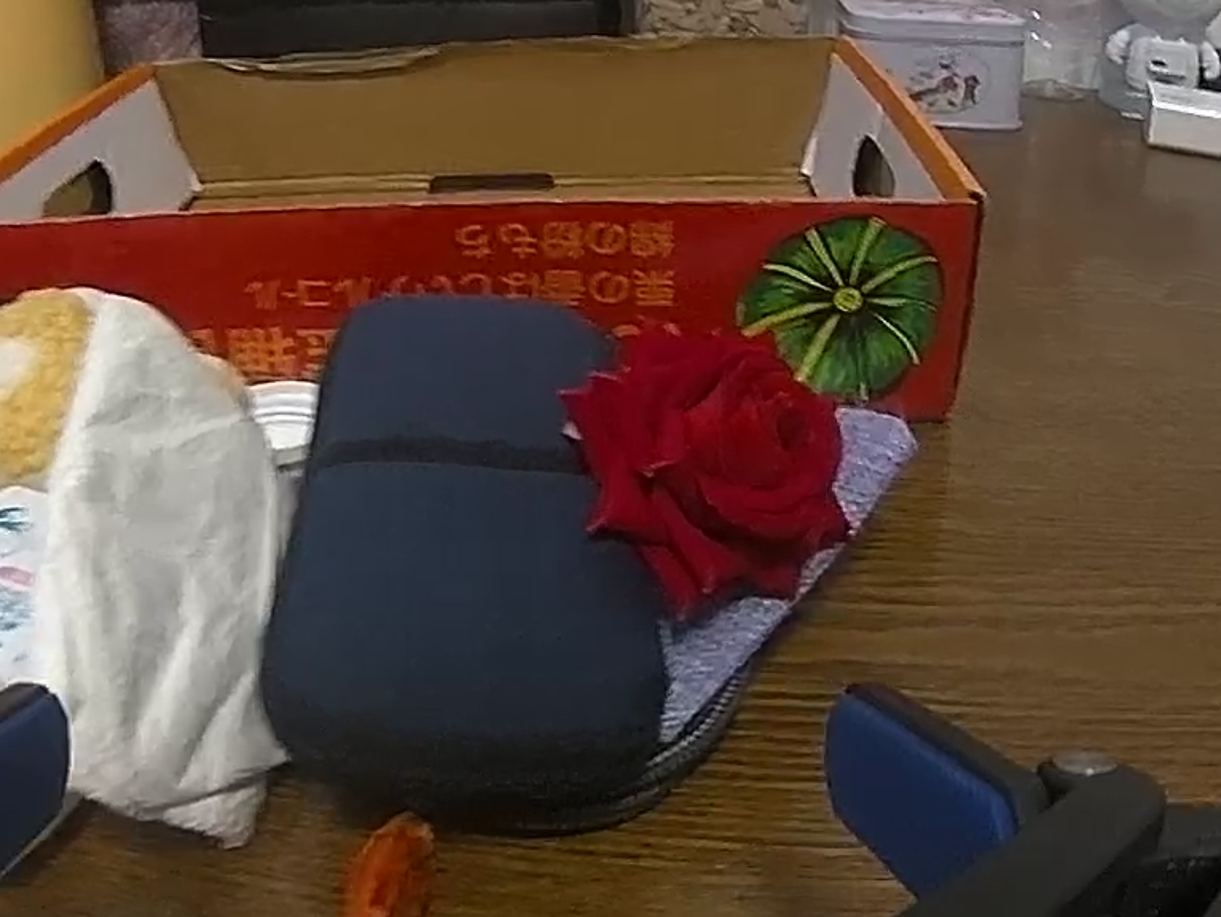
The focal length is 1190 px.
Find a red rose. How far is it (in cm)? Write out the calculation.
Location: (708, 468)
Edge pixels: (683, 334), (738, 591)
Apparent size = sqrt((738 - 683)**2 + (591 - 334)**2) = 263 px
Physical size ~ 5.2 cm
Distance from the camera = focal length * physical size / apparent size = 1190 * 5.2 / 263 = 23.5 cm
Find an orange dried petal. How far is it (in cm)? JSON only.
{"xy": [384, 882], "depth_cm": 19.8}
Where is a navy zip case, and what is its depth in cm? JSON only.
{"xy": [455, 563], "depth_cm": 21.8}
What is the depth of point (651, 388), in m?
0.228
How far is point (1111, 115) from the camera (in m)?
0.594
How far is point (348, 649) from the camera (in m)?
0.205
